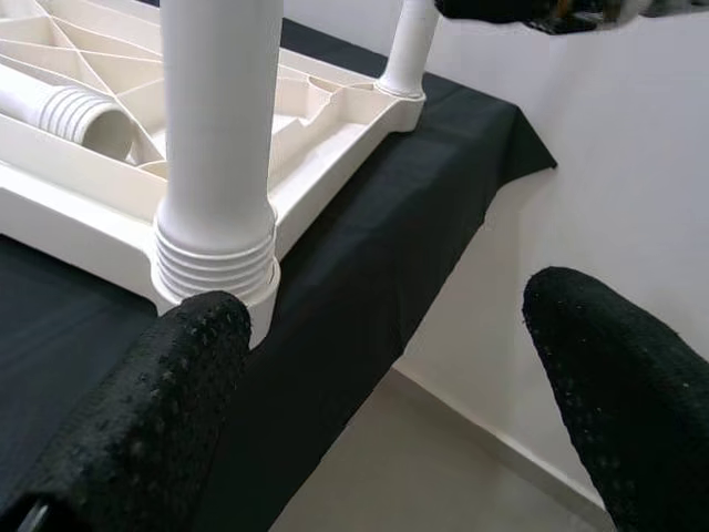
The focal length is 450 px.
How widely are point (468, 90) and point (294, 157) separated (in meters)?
0.384

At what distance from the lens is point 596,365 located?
0.255 feet

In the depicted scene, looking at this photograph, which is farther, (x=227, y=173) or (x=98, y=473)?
(x=227, y=173)

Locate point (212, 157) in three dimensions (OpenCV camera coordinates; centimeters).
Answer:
(-5.4, -3.9, 16.7)

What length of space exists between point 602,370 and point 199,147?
0.145 m

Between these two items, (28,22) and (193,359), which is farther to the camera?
(28,22)

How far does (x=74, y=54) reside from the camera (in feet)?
1.168

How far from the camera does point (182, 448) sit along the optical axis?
0.221 ft

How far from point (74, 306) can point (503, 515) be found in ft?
2.885

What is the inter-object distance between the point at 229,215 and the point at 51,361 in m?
0.097

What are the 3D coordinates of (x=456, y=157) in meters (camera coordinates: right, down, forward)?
(0.099, -0.108, 0.457)

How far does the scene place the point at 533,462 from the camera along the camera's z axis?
0.858m

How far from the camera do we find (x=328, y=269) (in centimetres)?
27.5

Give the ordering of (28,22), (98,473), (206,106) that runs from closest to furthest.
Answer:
(98,473)
(206,106)
(28,22)

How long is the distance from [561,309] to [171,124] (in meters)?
0.144

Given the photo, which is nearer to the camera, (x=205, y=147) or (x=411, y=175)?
(x=205, y=147)

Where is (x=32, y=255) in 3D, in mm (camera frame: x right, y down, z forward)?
(-167, -5, 231)

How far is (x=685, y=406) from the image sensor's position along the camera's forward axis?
6.0 cm

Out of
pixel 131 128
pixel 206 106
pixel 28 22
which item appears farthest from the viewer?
pixel 28 22

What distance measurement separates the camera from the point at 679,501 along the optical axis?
0.061 m

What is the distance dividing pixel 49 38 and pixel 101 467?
474 millimetres

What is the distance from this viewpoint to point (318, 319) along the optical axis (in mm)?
261

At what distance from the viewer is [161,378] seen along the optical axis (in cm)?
6.5
